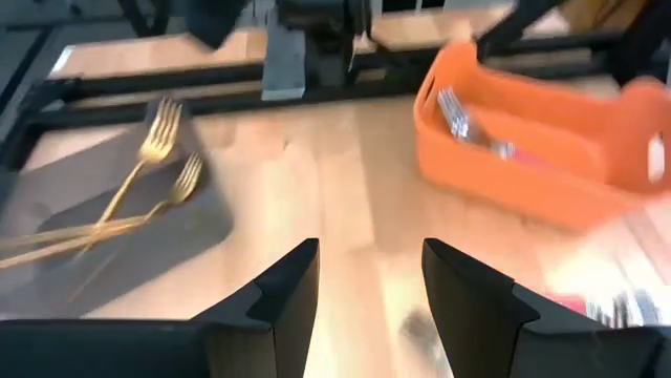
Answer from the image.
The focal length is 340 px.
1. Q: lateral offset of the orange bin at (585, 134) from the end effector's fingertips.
25 cm to the right, roughly.
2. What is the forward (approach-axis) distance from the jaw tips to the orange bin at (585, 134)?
Looks like 27 cm.
